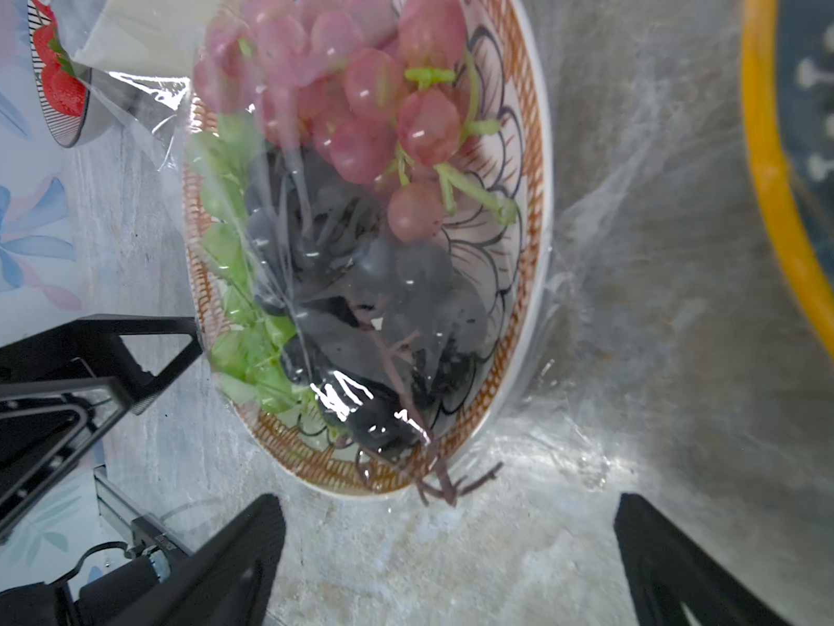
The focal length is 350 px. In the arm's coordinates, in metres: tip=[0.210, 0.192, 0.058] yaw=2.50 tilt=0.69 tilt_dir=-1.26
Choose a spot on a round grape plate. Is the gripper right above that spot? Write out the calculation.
Round grape plate: at (323, 464)
Going straight down, the gripper lands at: (530, 444)
Gap right in the image ~ -0.079 m
Gap up in the image ~ -0.015 m
Image right, in the arm's axes = (cos(yaw), sin(yaw)) = (cos(2.50), sin(2.50)) = (-0.801, 0.598)
Image up, in the arm's axes = (-sin(yaw), cos(yaw)) = (-0.598, -0.801)
Move = gap right * image right + gap up * image up = -0.079 * (-0.801, 0.598) + (-0.015) * (-0.598, -0.801) = (0.072, -0.035) m
Goal = tip + move = (0.210, 0.192) + (0.072, -0.035) = (0.282, 0.157) m
Length of the move = sqrt(0.072**2 + (-0.035)**2) = 0.080 m
Lined up (within 0.02 m)? 0.080 >= 0.02, so no
